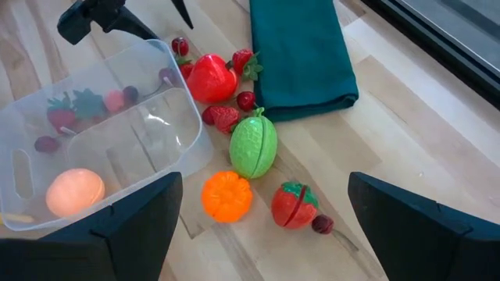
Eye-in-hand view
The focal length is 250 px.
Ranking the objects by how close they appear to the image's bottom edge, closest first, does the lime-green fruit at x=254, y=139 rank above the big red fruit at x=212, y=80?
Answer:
Yes.
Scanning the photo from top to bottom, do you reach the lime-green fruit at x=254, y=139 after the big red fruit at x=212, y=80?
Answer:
Yes.
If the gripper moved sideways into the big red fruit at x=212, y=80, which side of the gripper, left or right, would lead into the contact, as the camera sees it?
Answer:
Left.
